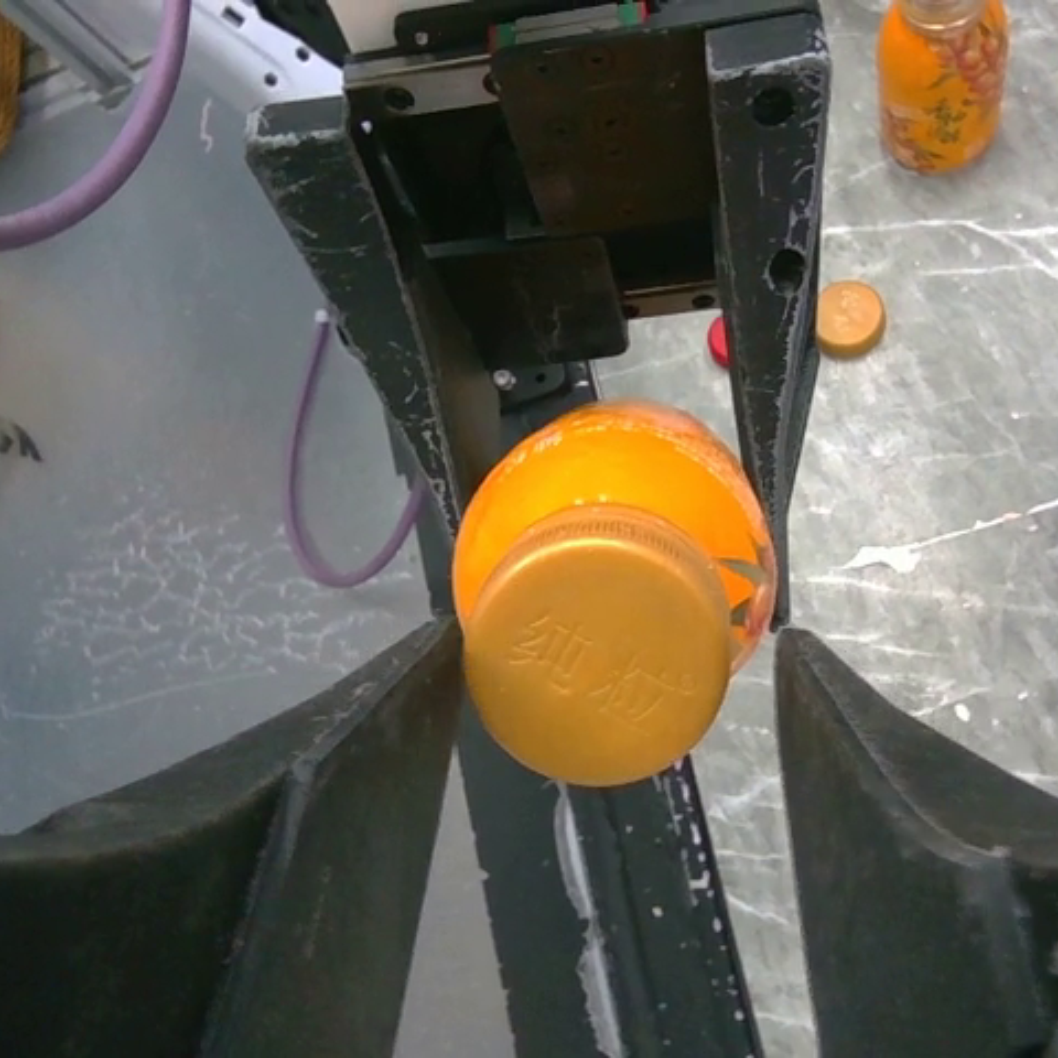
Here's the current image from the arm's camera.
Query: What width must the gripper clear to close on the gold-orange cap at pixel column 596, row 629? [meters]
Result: ~0.038 m
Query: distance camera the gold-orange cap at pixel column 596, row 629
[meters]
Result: ~0.136 m
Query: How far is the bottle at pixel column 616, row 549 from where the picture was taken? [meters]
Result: ~0.134 m
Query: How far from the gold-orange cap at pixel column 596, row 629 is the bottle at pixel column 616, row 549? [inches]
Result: ~0.5 in
